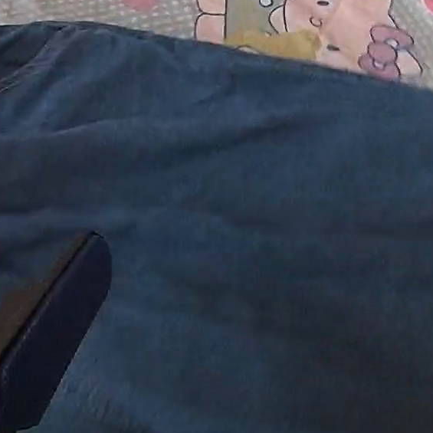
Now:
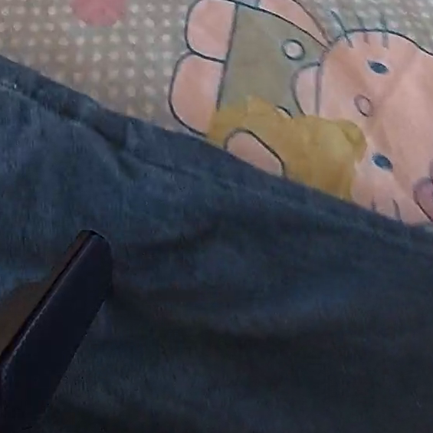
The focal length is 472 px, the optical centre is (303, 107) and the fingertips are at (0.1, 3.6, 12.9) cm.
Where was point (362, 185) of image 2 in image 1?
[323, 62]
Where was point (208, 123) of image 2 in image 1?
[221, 42]
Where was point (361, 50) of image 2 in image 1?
out of view
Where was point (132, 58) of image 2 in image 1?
[168, 22]
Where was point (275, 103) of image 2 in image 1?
[260, 29]
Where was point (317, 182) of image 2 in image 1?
[294, 63]
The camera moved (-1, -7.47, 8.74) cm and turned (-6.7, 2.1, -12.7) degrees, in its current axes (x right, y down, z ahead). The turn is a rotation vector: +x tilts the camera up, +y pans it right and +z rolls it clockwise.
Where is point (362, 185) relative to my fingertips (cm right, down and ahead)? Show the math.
Same point in image 1: (323, 62)
Lens distortion: small
Corrected for the turn = (323, 62) rotated by (6.7, -2.1, 12.7) degrees = (322, 10)
Shift in y = 10 - 185 = -175 px
Pixels from centre = 10 - 107 = -97 px
Depth = (focal length * move down - pixels from centre * move ahead) / shift = (472 * (-7.47) - (-97) * 8.74) / (-175) = (-3525.84 - (-847.78)) / (-175) = -2678.06 / (-175) = 15.3 cm
Right of the camera = (x - centre x) * depth / focal length = (362 - 303) * 15.3 / 472 = 1.9 cm
Down from the camera = (y - centre y) * depth / focal length = (185 - 107) * 15.3 / 472 = 2.5 cm
Offset = (right, down, depth) - fingertips = (1.9, 2.5, 15.3) - (0.1, 3.6, 12.9) = (1.8, -1.1, 2.4) cm
If I closed now, would that point be between the fingertips? no
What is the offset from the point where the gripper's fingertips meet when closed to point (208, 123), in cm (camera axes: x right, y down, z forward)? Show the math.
Same point in image 1: (221, 42)
Lens distortion: small
Corrected for the turn = (221, 42) rotated by (6.7, -2.1, 12.7) degrees = (224, -35)
Shift in y = -35 - 123 = -158 px
Pixels from centre = -35 - 107 = -142 px
Depth = (focal length * move down - pixels from centre * move ahead) / shift = (472 * (-7.47) - (-142) * 8.74) / (-158) = (-3525.84 - (-1241.08)) / (-158) = -2284.76 / (-158) = 14.5 cm
Right of the camera = (x - centre x) * depth / focal length = (208 - 303) * 14.5 / 472 = -2.9 cm
Down from the camera = (y - centre y) * depth / focal length = (123 - 107) * 14.5 / 472 = 0.5 cm
Offset = (right, down, depth) - fingertips = (-2.9, 0.5, 14.5) - (0.1, 3.6, 12.9) = (-3.0, -3.1, 1.6) cm
If I closed now, would that point be between the fingertips? no
